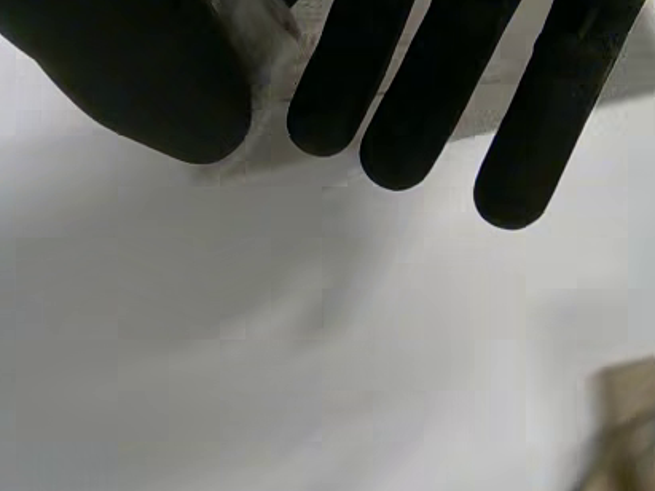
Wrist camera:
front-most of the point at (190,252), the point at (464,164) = the point at (190,252)
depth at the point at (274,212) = 228 mm
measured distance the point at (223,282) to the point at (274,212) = 32 mm
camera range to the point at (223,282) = 216 mm
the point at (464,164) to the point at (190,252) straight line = 126 mm
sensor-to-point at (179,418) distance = 203 mm
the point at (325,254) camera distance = 233 mm
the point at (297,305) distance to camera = 225 mm
